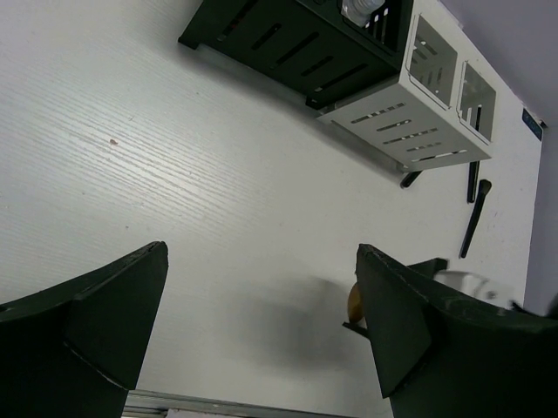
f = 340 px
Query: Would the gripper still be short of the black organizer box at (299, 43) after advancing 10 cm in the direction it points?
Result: Yes
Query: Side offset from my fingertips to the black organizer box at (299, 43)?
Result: Right by 2.9 cm
